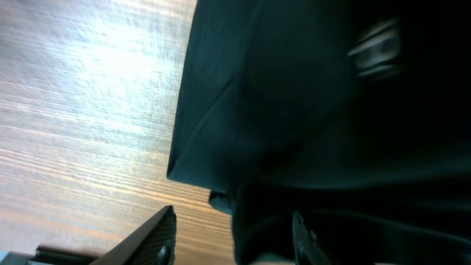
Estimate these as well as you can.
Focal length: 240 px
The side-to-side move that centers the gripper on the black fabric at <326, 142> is 0.046 m to the right.
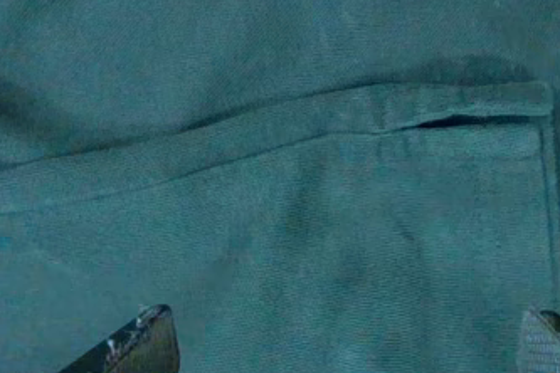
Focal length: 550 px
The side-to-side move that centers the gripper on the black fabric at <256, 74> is 0.031 m to the left.
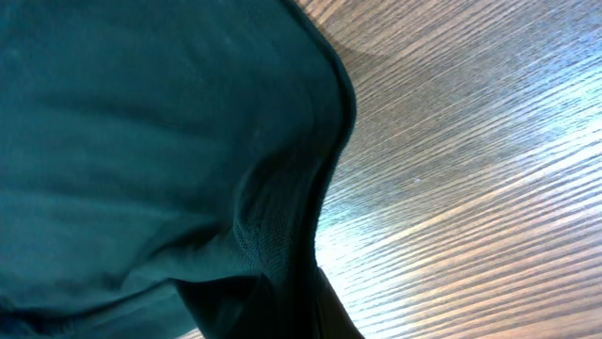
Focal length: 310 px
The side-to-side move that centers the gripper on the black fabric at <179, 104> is 0.067 m to the left.
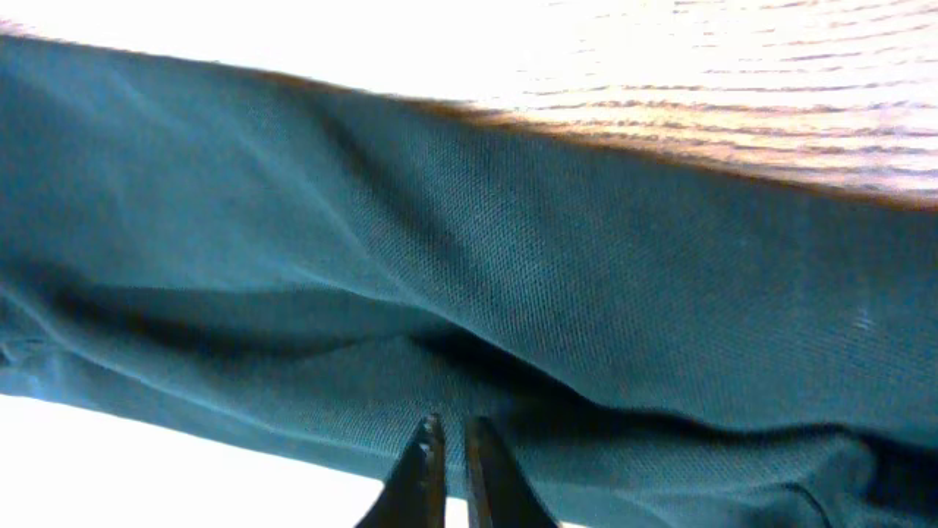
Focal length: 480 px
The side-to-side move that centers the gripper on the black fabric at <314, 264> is 0.046 m to the left.
